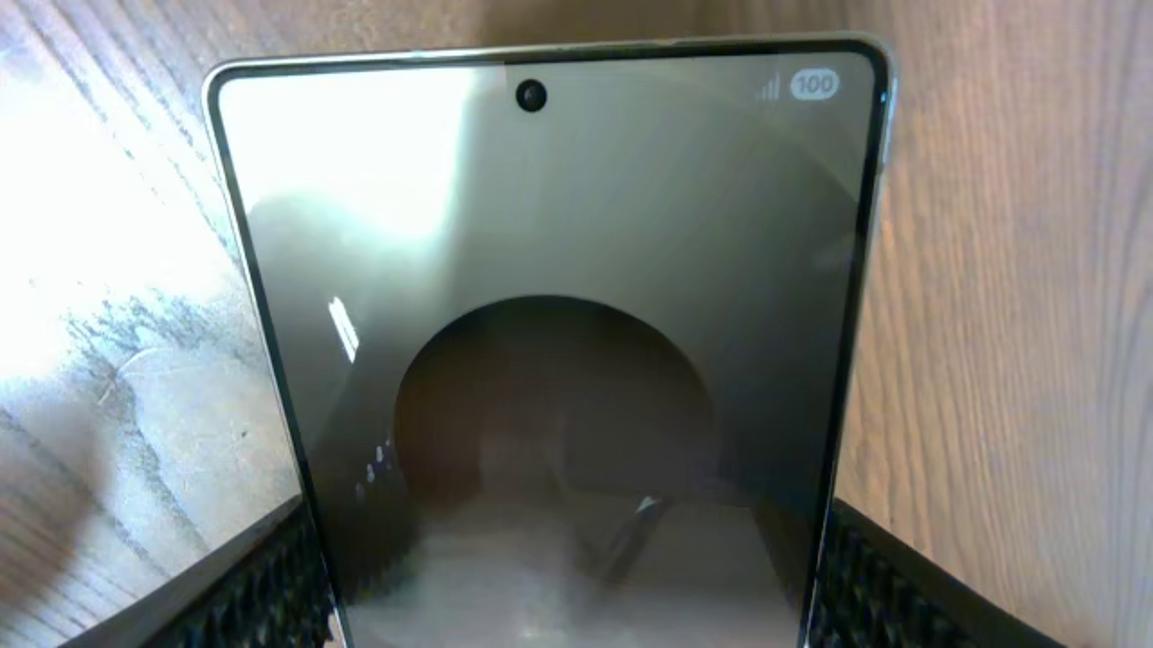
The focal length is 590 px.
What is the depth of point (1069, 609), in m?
0.50
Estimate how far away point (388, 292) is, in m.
0.08
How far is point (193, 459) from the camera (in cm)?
19.9
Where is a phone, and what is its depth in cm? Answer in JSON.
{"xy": [553, 225], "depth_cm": 7.3}
